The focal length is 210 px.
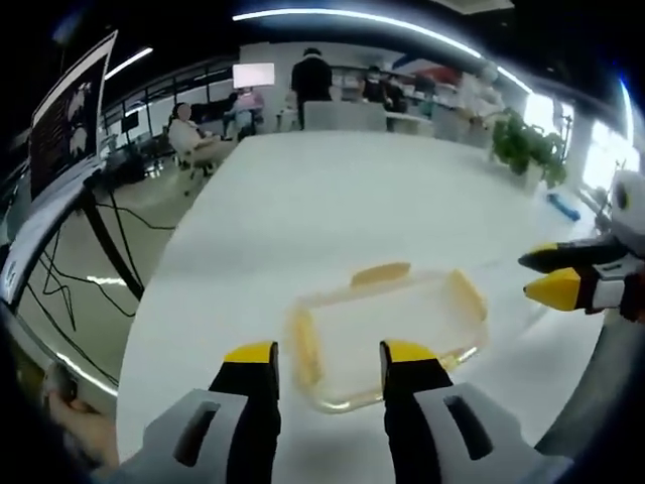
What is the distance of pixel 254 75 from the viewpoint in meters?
1.970

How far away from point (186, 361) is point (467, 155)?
4.038 feet

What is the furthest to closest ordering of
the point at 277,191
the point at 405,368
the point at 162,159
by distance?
the point at 162,159, the point at 277,191, the point at 405,368

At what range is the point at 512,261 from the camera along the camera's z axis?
0.261 meters

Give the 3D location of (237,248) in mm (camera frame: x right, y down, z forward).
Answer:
(-131, 6, 288)

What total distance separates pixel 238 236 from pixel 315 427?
0.909 feet

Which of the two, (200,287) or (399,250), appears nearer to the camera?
(200,287)

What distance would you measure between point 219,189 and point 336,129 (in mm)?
736

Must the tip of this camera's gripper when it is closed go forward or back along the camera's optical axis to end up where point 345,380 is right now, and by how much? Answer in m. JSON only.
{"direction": "forward", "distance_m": 0.028}

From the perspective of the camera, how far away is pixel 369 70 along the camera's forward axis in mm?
3211

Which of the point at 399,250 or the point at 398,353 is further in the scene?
the point at 399,250

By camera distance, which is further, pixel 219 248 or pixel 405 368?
pixel 219 248

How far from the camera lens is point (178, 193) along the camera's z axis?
230.6 cm

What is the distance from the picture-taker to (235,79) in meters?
1.860

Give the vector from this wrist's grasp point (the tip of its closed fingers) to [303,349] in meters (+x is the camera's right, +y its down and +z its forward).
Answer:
(-0.020, 0.044, 0.051)

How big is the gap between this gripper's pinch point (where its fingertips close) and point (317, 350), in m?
0.068

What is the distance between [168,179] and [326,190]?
145.18 inches

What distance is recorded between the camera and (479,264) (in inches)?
10.20

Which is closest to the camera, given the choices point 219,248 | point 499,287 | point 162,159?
point 499,287

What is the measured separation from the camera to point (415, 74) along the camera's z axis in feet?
9.770

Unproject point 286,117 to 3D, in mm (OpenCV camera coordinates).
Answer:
(-585, -1761, 2569)

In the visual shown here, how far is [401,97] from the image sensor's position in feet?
10.788

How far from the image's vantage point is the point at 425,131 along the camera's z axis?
2.503 meters

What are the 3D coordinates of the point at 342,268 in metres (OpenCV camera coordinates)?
(0.016, 0.030, 0.258)

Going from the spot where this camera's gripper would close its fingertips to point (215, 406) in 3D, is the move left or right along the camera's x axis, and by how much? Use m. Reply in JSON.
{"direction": "left", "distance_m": 0.035}

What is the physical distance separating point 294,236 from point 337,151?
1.692ft

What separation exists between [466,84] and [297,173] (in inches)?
62.06
